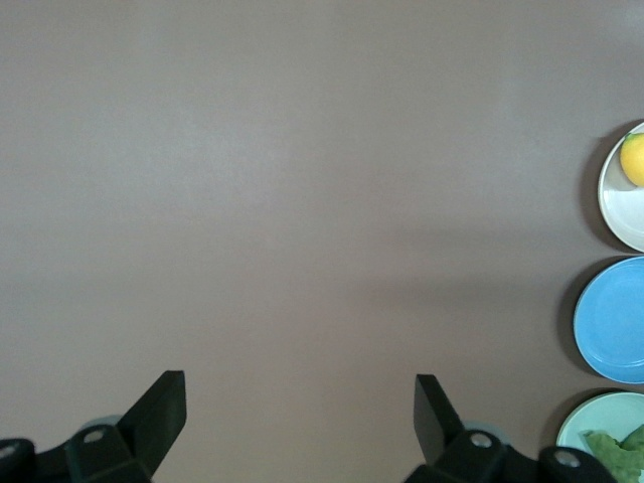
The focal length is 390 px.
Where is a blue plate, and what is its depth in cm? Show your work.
Location: (609, 314)
Edges: (608, 268), (608, 377)
Size in pixels = 377 − 268 = 109 px
True size ≈ 17.0 cm
Depth = focal length × true size ÷ size in pixels = 390 × 17.0 ÷ 109 = 60.8 cm
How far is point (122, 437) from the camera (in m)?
0.107
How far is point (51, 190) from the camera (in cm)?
57.0
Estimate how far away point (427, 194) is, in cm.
57.0
